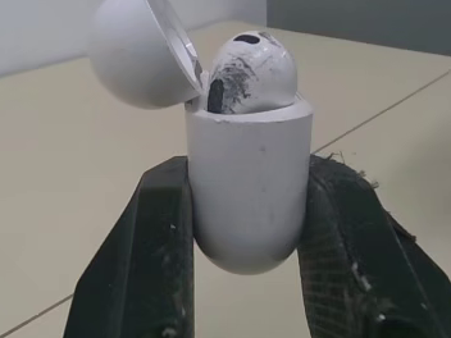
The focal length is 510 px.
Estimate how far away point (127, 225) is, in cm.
7.1
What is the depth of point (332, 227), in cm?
7.0
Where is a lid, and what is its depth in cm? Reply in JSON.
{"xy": [144, 59], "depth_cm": 7.4}
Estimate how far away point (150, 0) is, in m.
0.075
